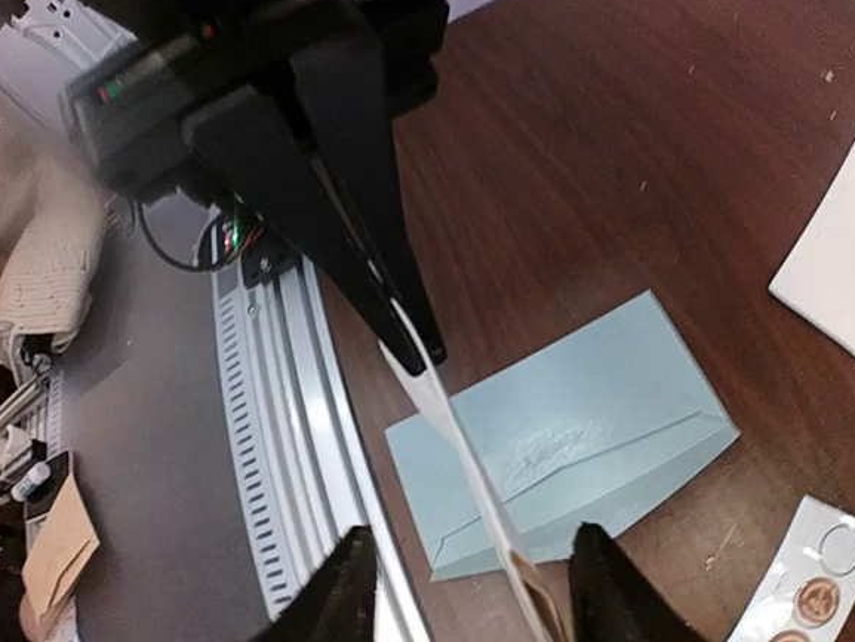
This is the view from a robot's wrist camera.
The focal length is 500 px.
**Question:** Is the envelope seen at (589,430) neither right of the centre nor in the exact middle of the photo?
**Answer:** No

**Question:** If a tool sweeps the small white sticker strip seen at (803,601) leftward in the camera image, does the small white sticker strip seen at (803,601) get closer to the envelope seen at (589,430)?
**Answer:** Yes

